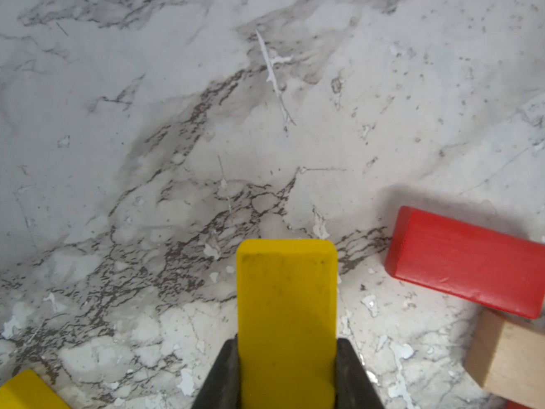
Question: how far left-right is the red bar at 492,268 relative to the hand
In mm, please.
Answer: 88 millimeters to the right, approximately.

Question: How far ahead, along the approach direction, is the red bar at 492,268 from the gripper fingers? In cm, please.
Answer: 2.8 centimeters or so.

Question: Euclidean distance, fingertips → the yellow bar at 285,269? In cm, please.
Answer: Around 3.3 centimeters to the yellow bar at 285,269.

